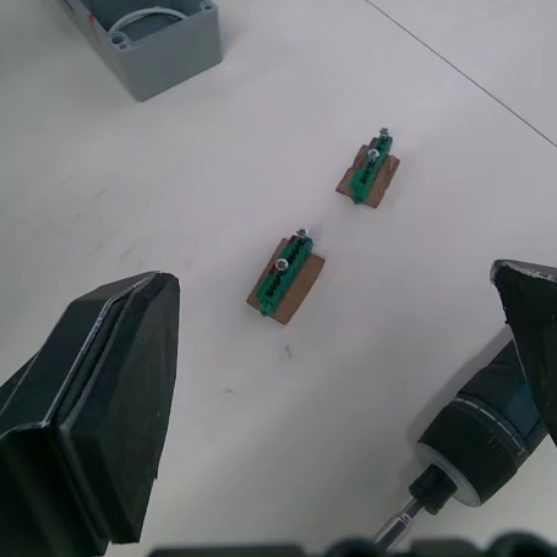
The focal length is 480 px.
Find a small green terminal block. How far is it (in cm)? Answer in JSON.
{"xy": [291, 257], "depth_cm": 25.2}
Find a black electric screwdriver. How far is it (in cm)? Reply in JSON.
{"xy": [485, 433], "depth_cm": 18.8}
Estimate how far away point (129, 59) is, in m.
0.29
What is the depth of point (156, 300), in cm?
8.4
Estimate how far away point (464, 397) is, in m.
0.20
